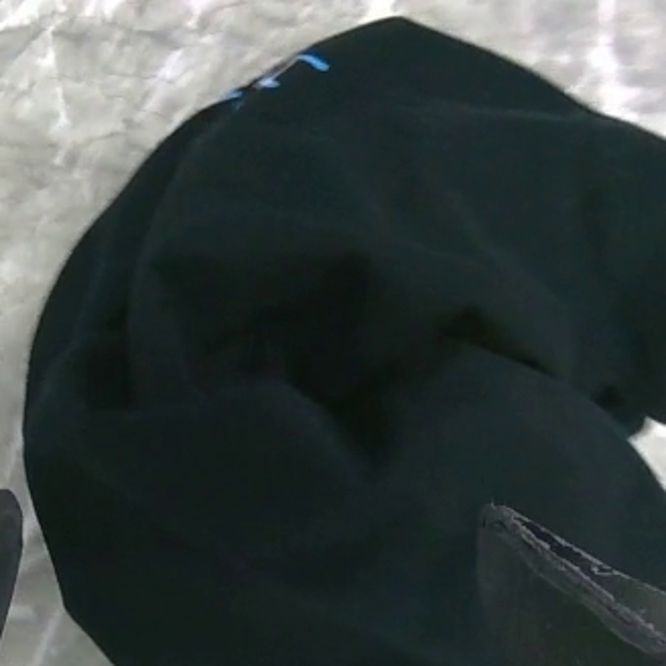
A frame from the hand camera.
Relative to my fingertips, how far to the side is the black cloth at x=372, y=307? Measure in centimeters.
right by 2.8 centimeters
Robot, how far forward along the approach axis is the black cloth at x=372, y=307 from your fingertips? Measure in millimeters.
~66 millimeters
